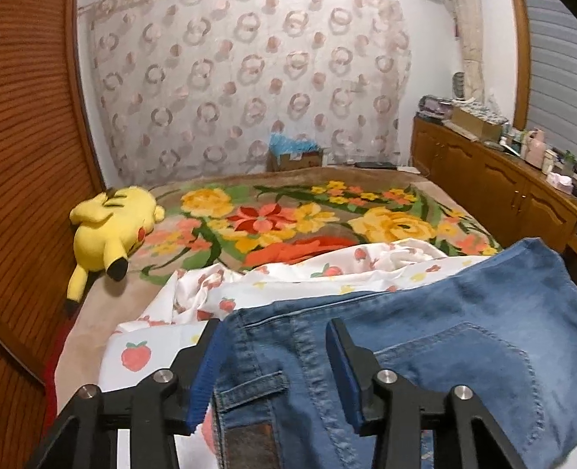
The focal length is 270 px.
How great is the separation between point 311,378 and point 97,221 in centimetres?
70.7

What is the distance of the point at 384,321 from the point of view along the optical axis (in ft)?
0.65

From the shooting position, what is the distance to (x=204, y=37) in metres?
1.30

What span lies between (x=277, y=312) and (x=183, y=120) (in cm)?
176.0

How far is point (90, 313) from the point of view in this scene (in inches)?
19.24

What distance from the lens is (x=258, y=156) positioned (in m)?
1.83

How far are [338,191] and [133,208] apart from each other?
0.80 meters

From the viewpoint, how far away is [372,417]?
0.189 ft

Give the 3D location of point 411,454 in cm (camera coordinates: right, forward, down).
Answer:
(2.9, 4.0, 4.9)

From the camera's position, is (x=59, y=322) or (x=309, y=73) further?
(x=309, y=73)

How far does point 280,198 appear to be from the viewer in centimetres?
105.0

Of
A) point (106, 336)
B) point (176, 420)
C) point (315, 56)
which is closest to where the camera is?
point (176, 420)

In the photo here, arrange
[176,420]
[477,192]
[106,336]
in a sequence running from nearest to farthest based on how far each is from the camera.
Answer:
[176,420] → [106,336] → [477,192]

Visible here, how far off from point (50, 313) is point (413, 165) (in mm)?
2364

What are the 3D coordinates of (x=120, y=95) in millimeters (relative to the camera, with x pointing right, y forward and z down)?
(-1100, 1349, -969)

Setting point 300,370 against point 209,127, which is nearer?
point 300,370

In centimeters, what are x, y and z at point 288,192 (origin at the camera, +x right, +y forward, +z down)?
(0.0, 108.2, -17.0)

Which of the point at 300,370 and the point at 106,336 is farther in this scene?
the point at 106,336

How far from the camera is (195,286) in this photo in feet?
1.73

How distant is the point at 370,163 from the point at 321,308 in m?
1.88

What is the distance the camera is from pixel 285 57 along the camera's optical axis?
1.49 metres

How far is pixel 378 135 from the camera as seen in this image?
183.5cm

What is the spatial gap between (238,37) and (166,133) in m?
0.81
